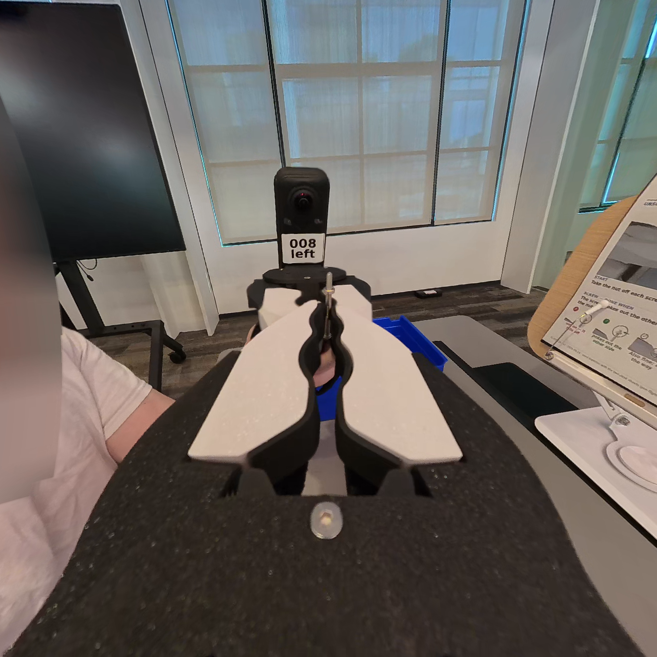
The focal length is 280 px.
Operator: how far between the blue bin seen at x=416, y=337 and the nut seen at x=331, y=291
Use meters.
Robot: Approximately 0.497 m.
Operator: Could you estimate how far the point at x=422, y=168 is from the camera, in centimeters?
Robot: I'd estimate 280.4 cm.
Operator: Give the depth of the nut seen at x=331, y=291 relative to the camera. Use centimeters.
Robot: 14.9 cm, roughly.
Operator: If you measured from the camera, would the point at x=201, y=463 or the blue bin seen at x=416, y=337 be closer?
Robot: That would be the point at x=201, y=463.
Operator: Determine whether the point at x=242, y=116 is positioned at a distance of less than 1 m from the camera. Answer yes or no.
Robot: no
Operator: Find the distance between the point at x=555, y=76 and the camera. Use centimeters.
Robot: The depth is 242.0 cm.
